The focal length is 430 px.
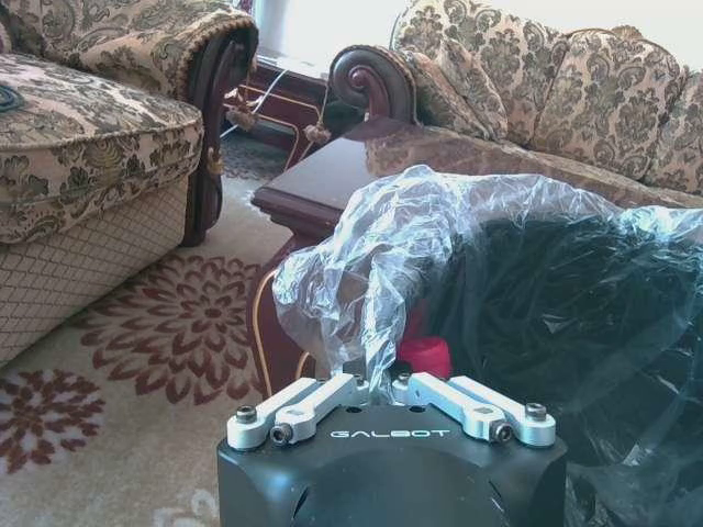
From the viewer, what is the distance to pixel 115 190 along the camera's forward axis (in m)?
0.755

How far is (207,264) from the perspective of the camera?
124.4 centimetres

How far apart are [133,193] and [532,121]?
1763mm

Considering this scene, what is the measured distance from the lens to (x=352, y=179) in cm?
56.3

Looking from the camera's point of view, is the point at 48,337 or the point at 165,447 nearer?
the point at 165,447

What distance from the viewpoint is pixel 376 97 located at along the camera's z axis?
149.9cm

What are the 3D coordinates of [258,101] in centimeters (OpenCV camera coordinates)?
(-35.9, -64.1, 163.4)

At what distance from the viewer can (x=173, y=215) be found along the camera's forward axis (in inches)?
43.92

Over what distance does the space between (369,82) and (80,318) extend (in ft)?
3.726

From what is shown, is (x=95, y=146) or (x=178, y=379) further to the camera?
(x=178, y=379)

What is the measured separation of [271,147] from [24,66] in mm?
1684

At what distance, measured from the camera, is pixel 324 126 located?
5.453ft

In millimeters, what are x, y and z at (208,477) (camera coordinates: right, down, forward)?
(-235, 335, 696)

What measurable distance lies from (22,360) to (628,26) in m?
2.537

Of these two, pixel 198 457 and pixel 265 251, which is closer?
pixel 198 457

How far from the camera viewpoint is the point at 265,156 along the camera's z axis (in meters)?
2.305

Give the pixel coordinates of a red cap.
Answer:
(425, 356)

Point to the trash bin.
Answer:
(527,295)

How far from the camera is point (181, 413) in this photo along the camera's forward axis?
78.8cm
